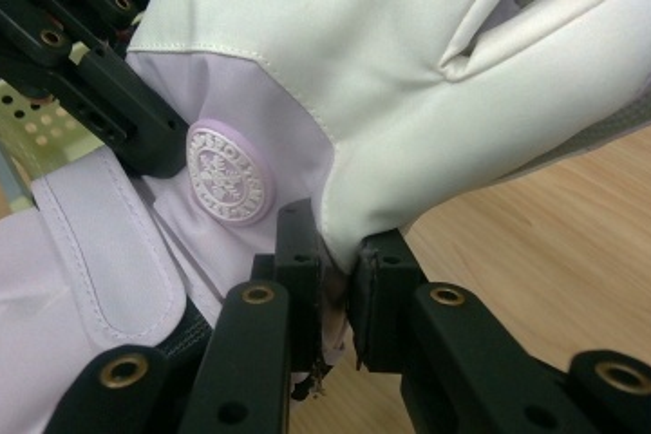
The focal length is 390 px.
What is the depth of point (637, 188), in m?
0.307
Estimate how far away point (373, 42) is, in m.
0.075
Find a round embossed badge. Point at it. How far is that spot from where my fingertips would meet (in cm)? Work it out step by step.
Where the fingertips would meet: at (321, 239), depth: about 11.2 cm
Round embossed badge: at (228, 178), depth: about 9.6 cm
Ahead = object depth - fingertip depth = 9.6 - 11.2 = -1.6 cm
Right of the fingertips: about -2.4 cm
Down from the fingertips: about -1.6 cm
Distance = sqrt(ahead^2 + right^2 + down^2) = sqrt((-1.6)^2 + (-2.4)^2 + (-1.6)^2) = 3.3 cm
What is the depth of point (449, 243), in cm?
29.4
